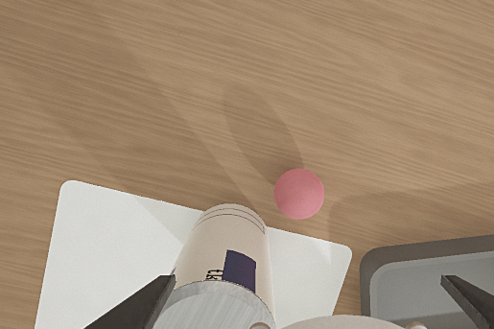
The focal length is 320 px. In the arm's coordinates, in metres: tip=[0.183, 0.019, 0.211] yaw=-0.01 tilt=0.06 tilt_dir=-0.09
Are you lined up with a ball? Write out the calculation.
Ball: pixel (298, 194)
Spot straight below the gripper: (285, 193)
Offset right in the picture: about 0.010 m
Offset up in the picture: about 0.000 m
Picture right, in the arm's axes = (cos(yaw), sin(yaw)) = (cos(-0.01), sin(-0.01)) = (1.000, -0.010)
Picture up, in the arm's axes = (-sin(yaw), cos(yaw)) = (0.010, 1.000)
Move = offset right * picture right + offset up * picture up = 0.010 * (1.000, -0.010) + 0.000 * (0.010, 1.000) = (0.010, 0.000) m
New position = tip + move = (0.183, 0.019) + (0.010, 0.000) = (0.193, 0.019) m
Length of the move = sqrt(0.010^2 + 0.000^2) = 0.010 m
Lined up (within 0.02 m)? 0.010 < 0.02, so yes
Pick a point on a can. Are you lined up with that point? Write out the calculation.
Can: pixel (215, 293)
Spot straight below the gripper: (285, 193)
Offset right in the picture: about -0.041 m
Offset up in the picture: about -0.021 m
Picture right, in the arm's axes = (cos(yaw), sin(yaw)) = (cos(-0.01), sin(-0.01)) = (1.000, -0.010)
Picture up, in the arm's axes = (-sin(yaw), cos(yaw)) = (0.010, 1.000)
Move = offset right * picture right + offset up * picture up = -0.041 * (1.000, -0.010) + (-0.021) * (0.010, 1.000) = (-0.041, -0.021) m
New position = tip + move = (0.183, 0.019) + (-0.041, -0.021) = (0.142, -0.002) m
Length of the move = sqrt((-0.041)^2 + (-0.021)^2) = 0.046 m
Lined up (within 0.02 m)? 0.046 >= 0.02, so no
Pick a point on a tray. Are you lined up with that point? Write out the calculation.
Tray: pixel (437, 308)
Spot straight below the gripper: (285, 193)
Offset right in the picture: about 0.148 m
Offset up in the picture: about -0.125 m
Picture right, in the arm's axes = (cos(yaw), sin(yaw)) = (cos(-0.01), sin(-0.01)) = (1.000, -0.010)
Picture up, in the arm's axes = (-sin(yaw), cos(yaw)) = (0.010, 1.000)
Move = offset right * picture right + offset up * picture up = 0.148 * (1.000, -0.010) + (-0.125) * (0.010, 1.000) = (0.147, -0.126) m
New position = tip + move = (0.183, 0.019) + (0.147, -0.126) = (0.330, -0.107) m
Length of the move = sqrt(0.147^2 + (-0.126)^2) = 0.194 m
Lined up (within 0.02 m)? 0.194 >= 0.02, so no
